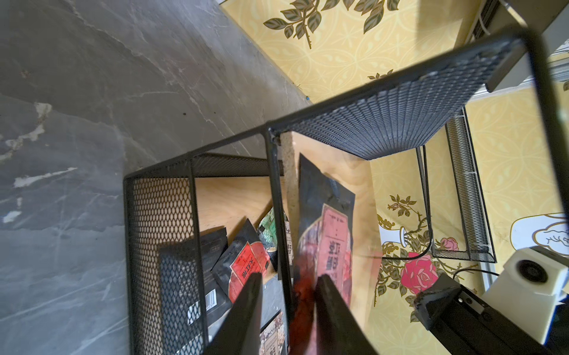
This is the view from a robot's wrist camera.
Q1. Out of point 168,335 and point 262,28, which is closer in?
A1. point 168,335

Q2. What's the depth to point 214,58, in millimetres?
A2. approximately 286 mm

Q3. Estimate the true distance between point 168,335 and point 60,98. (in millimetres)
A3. approximately 200 mm

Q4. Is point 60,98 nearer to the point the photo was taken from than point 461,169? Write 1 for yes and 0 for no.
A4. 1

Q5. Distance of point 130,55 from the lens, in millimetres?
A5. approximately 191 mm

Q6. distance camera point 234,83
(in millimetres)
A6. approximately 319 mm

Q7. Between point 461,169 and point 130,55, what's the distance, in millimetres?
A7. approximately 804 mm

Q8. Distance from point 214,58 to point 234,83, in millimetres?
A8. approximately 44 mm

